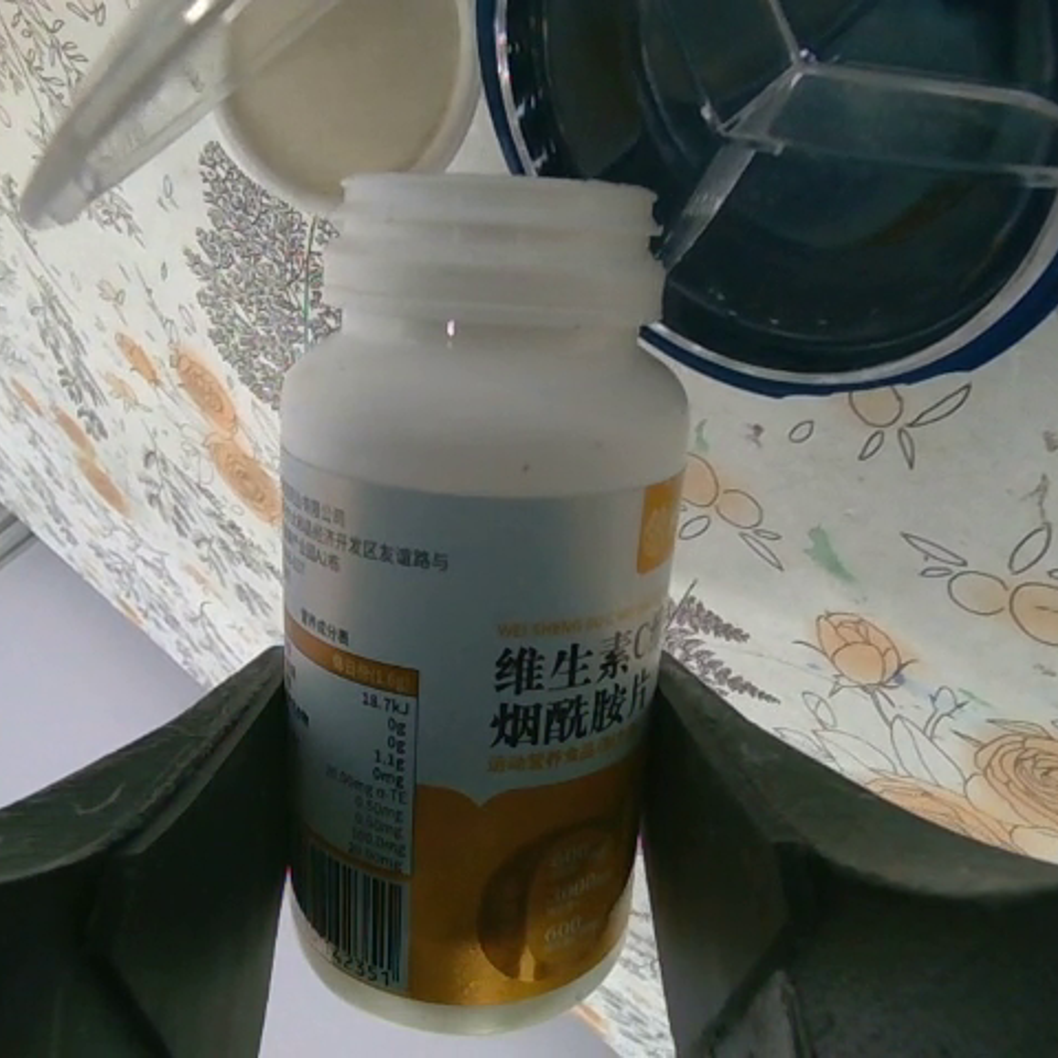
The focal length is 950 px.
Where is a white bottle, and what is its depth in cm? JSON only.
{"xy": [481, 408], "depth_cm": 9.5}
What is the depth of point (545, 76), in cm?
11.6
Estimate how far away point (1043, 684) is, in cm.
15.1
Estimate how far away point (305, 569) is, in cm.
10.9
